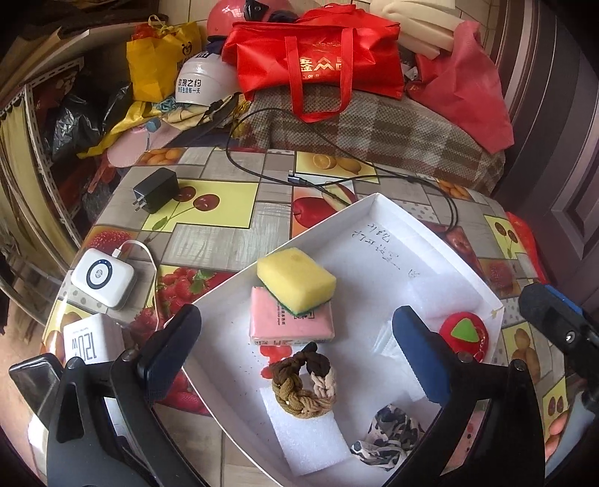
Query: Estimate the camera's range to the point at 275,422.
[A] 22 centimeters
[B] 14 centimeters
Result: B
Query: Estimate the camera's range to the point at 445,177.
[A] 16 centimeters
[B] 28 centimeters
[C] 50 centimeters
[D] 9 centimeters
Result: C
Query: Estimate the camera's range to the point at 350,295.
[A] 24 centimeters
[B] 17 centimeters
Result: A
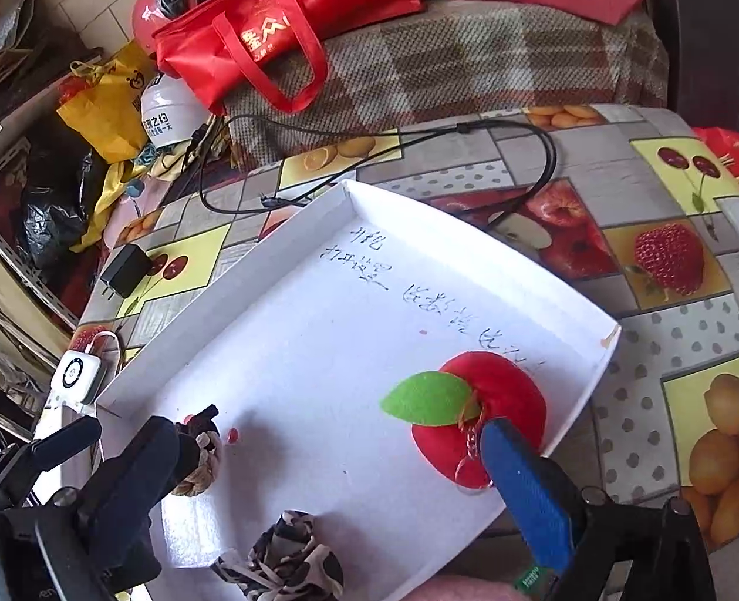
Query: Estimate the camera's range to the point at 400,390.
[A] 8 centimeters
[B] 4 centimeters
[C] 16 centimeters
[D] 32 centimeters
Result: C
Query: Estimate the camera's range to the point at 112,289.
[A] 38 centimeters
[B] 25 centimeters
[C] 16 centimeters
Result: A
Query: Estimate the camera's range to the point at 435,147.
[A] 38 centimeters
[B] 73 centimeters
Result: A
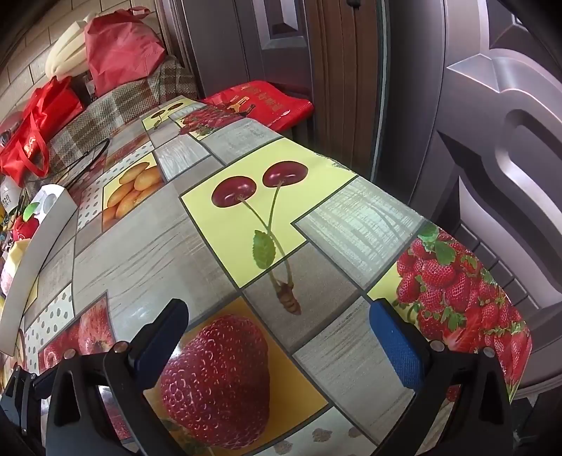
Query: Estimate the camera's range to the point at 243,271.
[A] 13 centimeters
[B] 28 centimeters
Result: A
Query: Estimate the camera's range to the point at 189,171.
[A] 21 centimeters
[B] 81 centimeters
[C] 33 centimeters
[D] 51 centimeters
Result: A
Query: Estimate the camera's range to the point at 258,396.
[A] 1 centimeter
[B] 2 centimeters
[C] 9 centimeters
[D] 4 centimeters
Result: C
